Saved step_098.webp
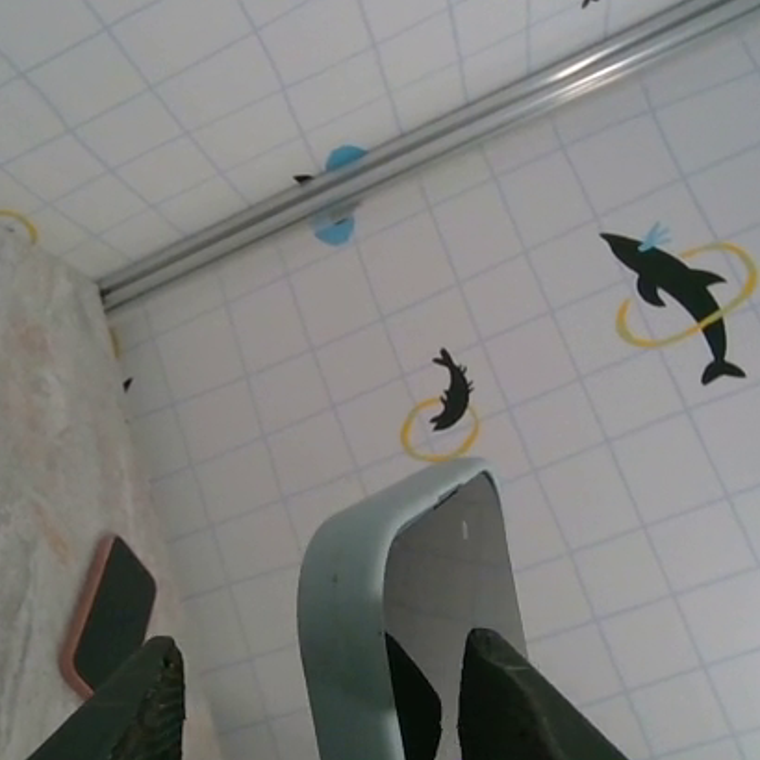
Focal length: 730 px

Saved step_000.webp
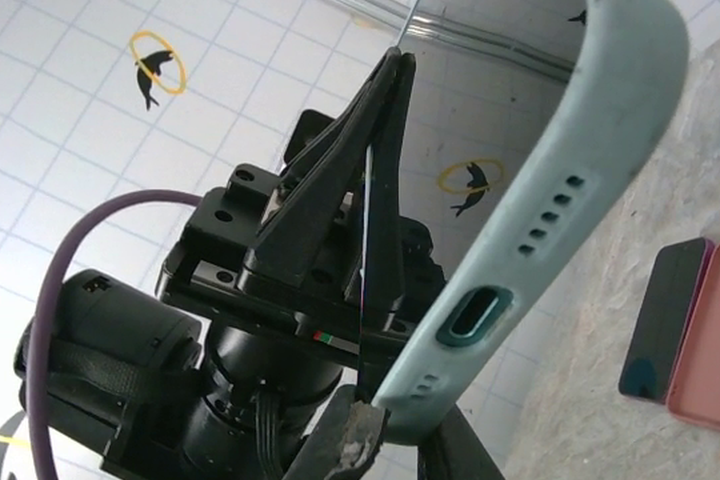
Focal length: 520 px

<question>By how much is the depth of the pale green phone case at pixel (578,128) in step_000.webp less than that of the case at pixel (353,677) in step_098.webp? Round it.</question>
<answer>4 cm</answer>
